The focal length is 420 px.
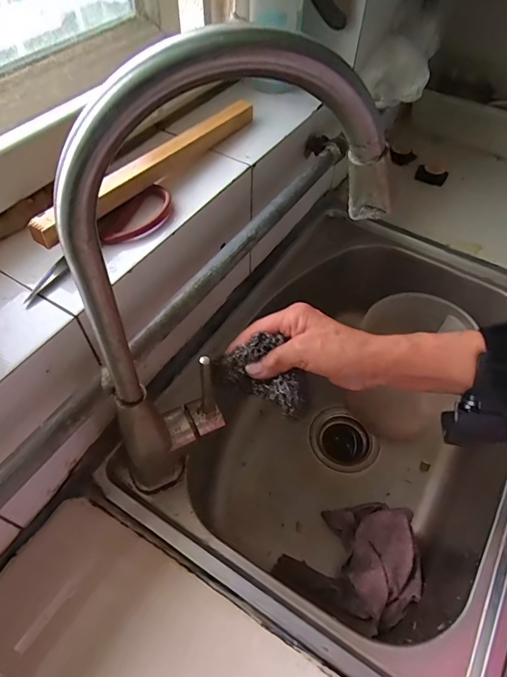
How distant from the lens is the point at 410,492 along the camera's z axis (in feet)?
1.994

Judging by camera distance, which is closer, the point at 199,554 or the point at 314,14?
the point at 199,554

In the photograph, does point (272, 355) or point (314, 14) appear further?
point (314, 14)

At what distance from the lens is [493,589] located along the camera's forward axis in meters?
0.370

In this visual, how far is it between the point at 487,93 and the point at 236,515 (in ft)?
2.955

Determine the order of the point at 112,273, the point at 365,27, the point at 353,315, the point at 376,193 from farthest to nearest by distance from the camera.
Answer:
the point at 353,315 > the point at 365,27 > the point at 112,273 > the point at 376,193

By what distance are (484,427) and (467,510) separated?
30.6 centimetres

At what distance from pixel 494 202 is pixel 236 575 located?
73.9 cm

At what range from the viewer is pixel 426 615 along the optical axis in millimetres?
429

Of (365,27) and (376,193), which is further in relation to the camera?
(365,27)

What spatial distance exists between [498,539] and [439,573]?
145 mm

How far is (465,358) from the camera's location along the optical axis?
33.3cm

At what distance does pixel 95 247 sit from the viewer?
21.0 centimetres

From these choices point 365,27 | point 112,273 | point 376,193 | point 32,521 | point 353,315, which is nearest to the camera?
point 376,193

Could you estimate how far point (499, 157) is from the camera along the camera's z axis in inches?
31.25

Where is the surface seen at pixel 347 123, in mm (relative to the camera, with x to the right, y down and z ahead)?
(46, -104, 207)

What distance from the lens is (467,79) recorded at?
807mm

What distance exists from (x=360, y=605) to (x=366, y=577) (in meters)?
0.040

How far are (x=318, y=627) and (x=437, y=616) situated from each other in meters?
0.144

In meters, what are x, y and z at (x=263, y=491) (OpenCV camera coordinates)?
(0.014, 0.226, 0.606)

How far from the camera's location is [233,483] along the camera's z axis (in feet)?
1.985

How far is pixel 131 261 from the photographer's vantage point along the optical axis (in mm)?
366

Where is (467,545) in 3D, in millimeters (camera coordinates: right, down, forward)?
(283, 274, 540)
